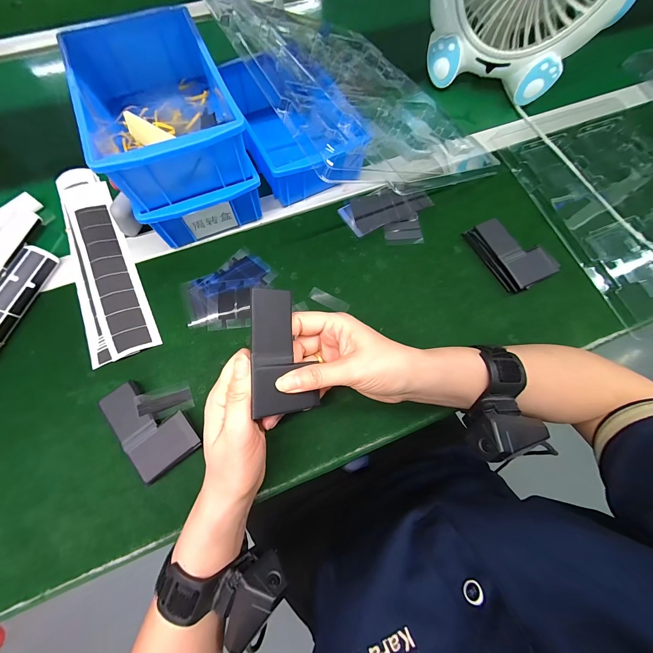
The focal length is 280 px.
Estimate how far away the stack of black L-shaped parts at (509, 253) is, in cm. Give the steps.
Opposite edges: (486, 220), (538, 282)
Real size ≈ 10.1 cm
Size in pixels = √((538 − 486)² + (282 − 220)²) = 81 px
Distance from the camera = focal length × real size / size in pixels = 280 × 10.1 / 81 = 34.9 cm
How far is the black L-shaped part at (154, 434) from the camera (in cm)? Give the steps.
Opposite edges: (126, 382), (178, 464)
Real size ≈ 9.7 cm
Size in pixels = √((178 − 126)² + (464 − 382)²) = 97 px
Distance from the camera = focal length × real size / size in pixels = 280 × 9.7 / 97 = 28.0 cm
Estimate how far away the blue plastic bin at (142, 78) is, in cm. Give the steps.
Opposite edges: (131, 15), (177, 202)
Real size ≈ 20.5 cm
Size in pixels = √((177 − 131)² + (202 − 15)²) = 193 px
Distance from the camera = focal length × real size / size in pixels = 280 × 20.5 / 193 = 29.7 cm
